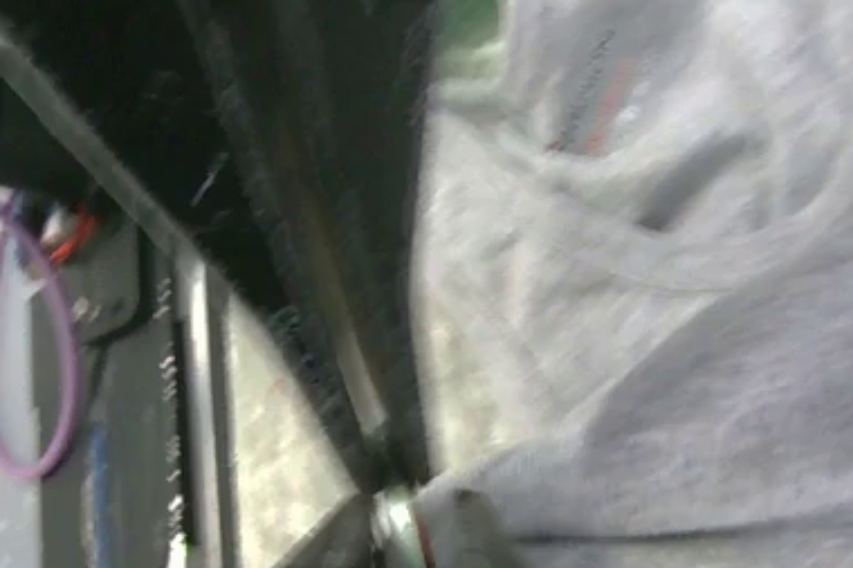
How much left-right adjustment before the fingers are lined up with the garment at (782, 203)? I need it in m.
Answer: right: 0.091 m
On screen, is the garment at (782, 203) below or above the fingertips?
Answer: above
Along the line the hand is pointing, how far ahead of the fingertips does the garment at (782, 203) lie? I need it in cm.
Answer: 10.2 cm
